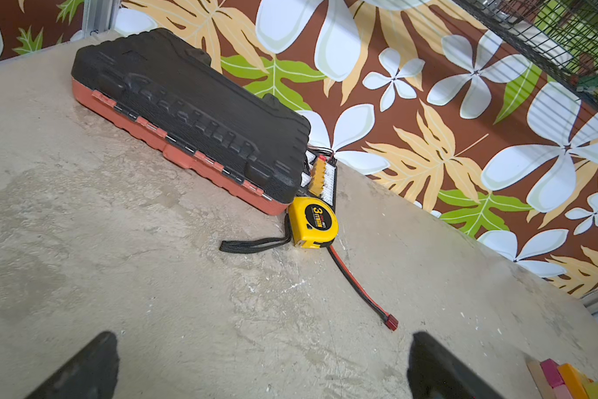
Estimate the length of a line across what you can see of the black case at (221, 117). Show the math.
Actual size: about 26.0 cm
Edges: (100, 43), (304, 168)
Apparent size = sqrt((304 - 100)^2 + (168 - 43)^2) = 239 px
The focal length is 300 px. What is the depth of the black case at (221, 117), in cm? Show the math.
Depth = focal length * actual size / apparent size = 300 * 26.0 / 239 = 32.6 cm
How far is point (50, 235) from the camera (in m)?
0.217
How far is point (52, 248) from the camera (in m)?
0.211
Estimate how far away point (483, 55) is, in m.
0.477
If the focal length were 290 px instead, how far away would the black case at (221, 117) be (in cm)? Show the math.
Depth = focal length * actual size / apparent size = 290 * 26.0 / 239 = 31.5 cm
